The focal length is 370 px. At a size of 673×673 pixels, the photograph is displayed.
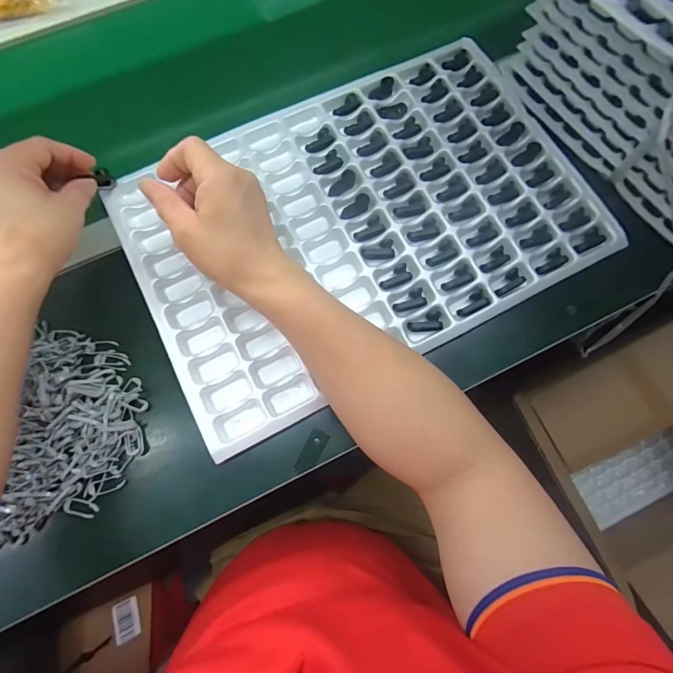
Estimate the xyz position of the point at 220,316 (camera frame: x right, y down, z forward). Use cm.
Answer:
(-11.7, -2.0, 37.0)

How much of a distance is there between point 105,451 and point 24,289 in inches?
6.16

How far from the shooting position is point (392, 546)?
0.42 meters

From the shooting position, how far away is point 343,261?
1.286 feet

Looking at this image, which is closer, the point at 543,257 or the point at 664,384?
the point at 543,257

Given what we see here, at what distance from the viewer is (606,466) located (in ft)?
2.88

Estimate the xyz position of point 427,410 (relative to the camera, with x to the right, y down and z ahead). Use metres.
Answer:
(0.075, 0.061, 0.302)

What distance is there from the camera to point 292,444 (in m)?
0.36

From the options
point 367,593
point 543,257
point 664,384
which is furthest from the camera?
point 664,384

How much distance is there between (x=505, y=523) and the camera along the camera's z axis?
10.47 inches

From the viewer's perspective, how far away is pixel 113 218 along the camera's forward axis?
39.0 centimetres

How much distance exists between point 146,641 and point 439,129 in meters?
0.78

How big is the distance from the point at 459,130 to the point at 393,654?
1.609 ft

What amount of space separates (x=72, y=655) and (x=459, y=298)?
2.112 feet

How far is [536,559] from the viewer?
0.840 ft

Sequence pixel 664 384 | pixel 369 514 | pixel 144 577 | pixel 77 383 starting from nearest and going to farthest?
1. pixel 77 383
2. pixel 369 514
3. pixel 144 577
4. pixel 664 384

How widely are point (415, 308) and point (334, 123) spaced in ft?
0.78

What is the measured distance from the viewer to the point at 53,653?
1.480ft

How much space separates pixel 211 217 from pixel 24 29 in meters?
0.51

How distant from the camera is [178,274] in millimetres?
389

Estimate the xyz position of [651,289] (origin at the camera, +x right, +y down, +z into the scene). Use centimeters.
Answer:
(32.9, -4.9, 38.5)

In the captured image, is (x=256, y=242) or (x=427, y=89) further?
(x=427, y=89)

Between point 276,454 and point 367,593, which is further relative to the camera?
point 276,454
